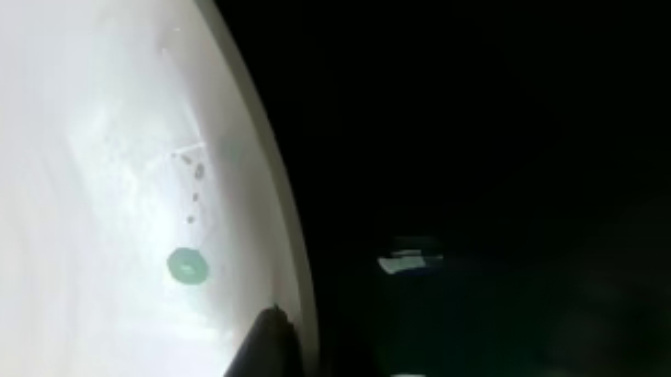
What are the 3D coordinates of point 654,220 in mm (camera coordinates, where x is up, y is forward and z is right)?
(-4, 112, 48)

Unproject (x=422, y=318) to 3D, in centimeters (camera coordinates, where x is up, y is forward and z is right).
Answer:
(-2.1, 12.0, 1.4)

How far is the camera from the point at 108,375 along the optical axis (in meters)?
0.121

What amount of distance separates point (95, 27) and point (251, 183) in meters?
0.033

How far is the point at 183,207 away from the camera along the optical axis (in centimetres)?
11.0

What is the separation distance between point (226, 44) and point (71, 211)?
0.123 ft

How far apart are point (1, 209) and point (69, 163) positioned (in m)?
0.015

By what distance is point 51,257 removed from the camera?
115mm

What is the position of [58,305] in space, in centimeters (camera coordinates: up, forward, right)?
(-1.9, 11.8, -4.6)

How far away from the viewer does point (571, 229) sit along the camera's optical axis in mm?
113

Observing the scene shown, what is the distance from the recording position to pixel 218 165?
10.7 centimetres

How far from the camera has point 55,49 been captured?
103 millimetres

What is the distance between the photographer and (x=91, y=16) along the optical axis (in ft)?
0.329

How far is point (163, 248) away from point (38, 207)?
2.1cm

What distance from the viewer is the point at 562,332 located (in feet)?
0.392

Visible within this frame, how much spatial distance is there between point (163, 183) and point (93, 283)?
0.072ft

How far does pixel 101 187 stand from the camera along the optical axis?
0.110 meters
